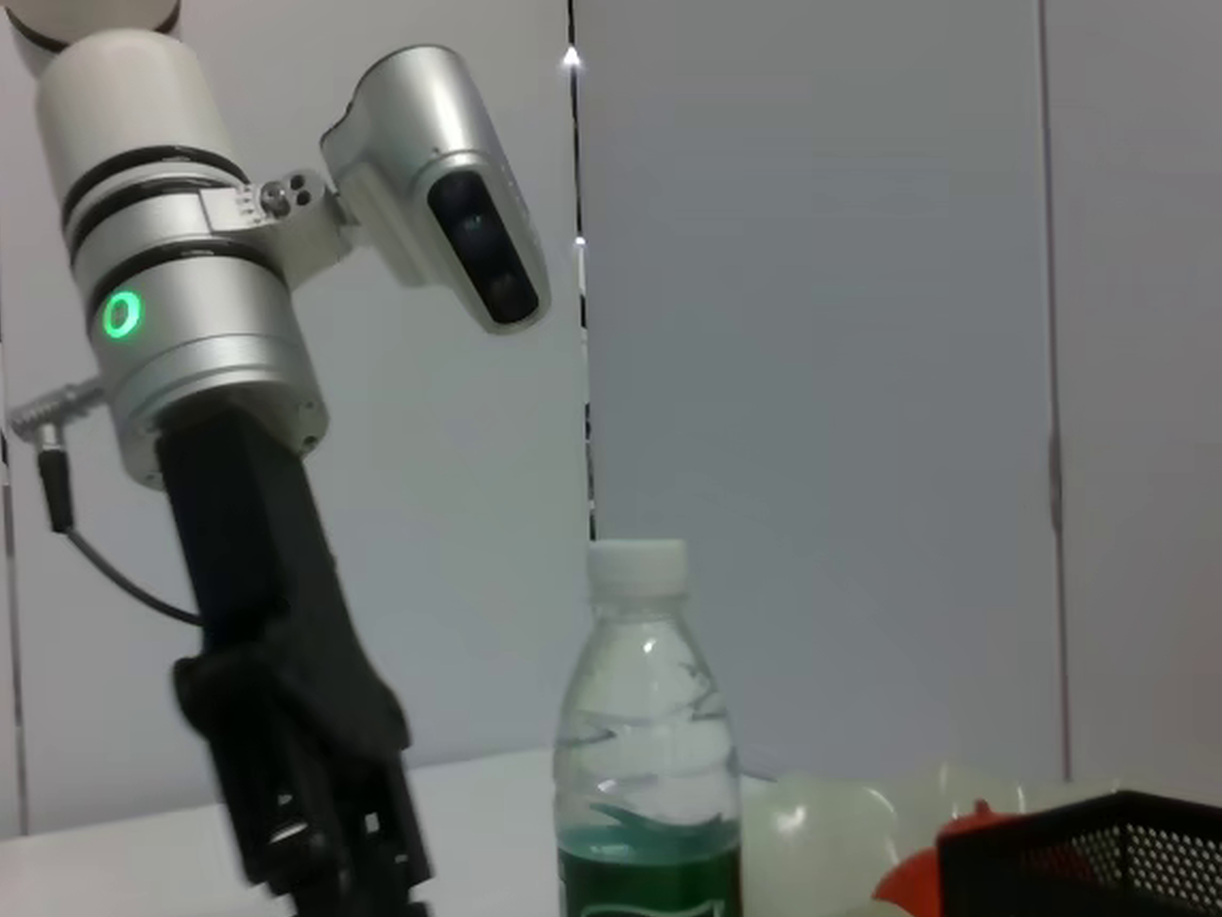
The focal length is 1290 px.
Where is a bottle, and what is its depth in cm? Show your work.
Location: (650, 847)
Endpoints: (555, 782), (738, 775)
Size in pixels = sqrt((738 - 555)**2 + (782 - 775)**2) = 183 px
Physical size ~ 5.8 cm
Distance from the camera = focal length * physical size / size in pixels = 1290 * 5.8 / 183 = 40.9 cm
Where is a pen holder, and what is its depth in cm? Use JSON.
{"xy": [1094, 911], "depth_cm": 27.1}
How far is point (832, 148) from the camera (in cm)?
75.7
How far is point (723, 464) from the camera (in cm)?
85.7
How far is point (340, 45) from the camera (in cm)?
88.9
